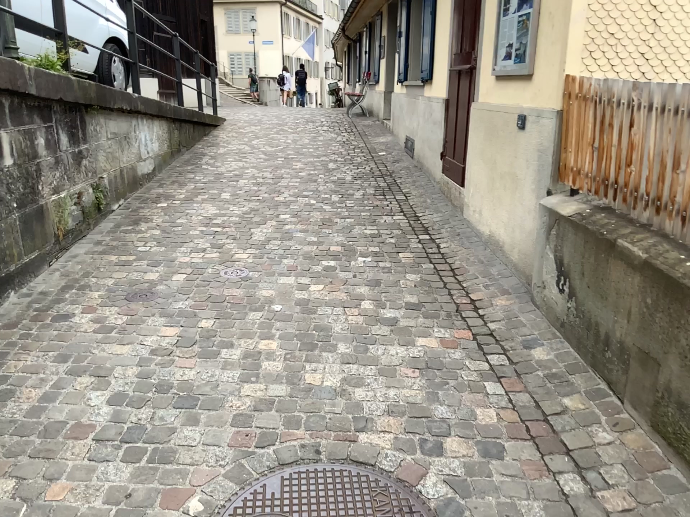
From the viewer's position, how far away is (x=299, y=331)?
302 centimetres

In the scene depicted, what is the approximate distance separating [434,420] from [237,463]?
0.80 meters

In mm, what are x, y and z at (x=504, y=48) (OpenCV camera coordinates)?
(1124, -1435, 3906)

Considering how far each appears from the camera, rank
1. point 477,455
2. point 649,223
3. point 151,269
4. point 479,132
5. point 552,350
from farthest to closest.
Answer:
1. point 479,132
2. point 151,269
3. point 552,350
4. point 649,223
5. point 477,455

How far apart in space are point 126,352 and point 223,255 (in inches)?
55.8

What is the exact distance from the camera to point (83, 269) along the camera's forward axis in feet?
12.3

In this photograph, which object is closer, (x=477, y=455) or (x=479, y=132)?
(x=477, y=455)

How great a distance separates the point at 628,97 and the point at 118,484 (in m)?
2.44

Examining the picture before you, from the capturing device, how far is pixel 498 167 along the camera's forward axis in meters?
3.92

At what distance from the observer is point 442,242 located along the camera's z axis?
4.41m

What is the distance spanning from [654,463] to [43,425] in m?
2.27

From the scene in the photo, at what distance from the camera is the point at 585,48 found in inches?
113

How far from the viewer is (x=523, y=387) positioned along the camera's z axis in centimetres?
254

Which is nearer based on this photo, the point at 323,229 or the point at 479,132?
the point at 479,132

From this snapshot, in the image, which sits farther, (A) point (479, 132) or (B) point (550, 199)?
(A) point (479, 132)

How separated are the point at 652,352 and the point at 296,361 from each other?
58.8 inches

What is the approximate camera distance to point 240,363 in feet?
8.80

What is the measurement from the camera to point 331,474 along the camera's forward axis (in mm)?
2004

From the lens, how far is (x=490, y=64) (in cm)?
414

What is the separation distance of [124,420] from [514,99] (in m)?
2.93

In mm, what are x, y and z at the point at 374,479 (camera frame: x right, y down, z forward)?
(123, 766, 1987)

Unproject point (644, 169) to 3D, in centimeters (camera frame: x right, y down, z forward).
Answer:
(121, -35, 228)

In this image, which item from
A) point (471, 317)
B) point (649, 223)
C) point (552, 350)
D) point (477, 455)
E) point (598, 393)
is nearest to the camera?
point (477, 455)
